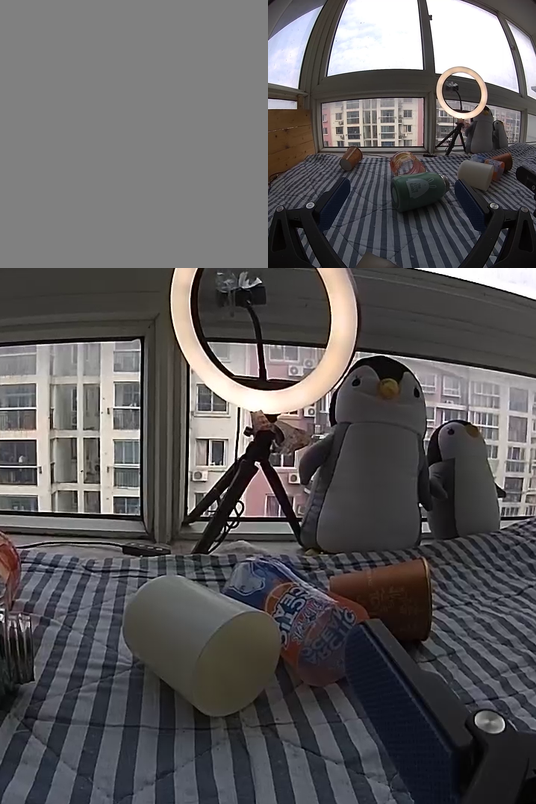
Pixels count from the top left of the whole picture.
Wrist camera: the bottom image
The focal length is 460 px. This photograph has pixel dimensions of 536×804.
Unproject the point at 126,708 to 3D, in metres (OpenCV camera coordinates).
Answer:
(-0.085, 0.113, 0.271)

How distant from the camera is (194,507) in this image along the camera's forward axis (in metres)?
0.700

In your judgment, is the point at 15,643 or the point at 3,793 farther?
the point at 15,643

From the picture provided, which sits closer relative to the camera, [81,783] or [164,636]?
[81,783]

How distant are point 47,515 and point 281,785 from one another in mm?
608

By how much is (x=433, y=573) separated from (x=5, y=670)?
1.555ft

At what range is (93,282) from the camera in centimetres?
54.1

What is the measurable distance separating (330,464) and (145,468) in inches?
10.70

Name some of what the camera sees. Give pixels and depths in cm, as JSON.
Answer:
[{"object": "blue-orange printed cup", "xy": [298, 619], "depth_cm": 31.0}, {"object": "cream cup", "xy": [201, 645], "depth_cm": 25.5}, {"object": "tripod", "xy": [264, 319], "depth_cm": 57.7}]

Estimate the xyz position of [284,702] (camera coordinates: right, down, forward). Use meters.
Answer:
(0.015, 0.112, 0.298)

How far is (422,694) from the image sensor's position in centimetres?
8.5

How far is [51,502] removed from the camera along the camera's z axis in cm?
67.8

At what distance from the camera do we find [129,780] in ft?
0.690

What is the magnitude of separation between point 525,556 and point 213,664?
488 mm

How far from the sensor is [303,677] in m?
0.312

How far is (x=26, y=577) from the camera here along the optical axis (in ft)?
1.464

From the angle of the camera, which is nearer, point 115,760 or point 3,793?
point 3,793

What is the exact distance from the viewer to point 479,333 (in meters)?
0.675
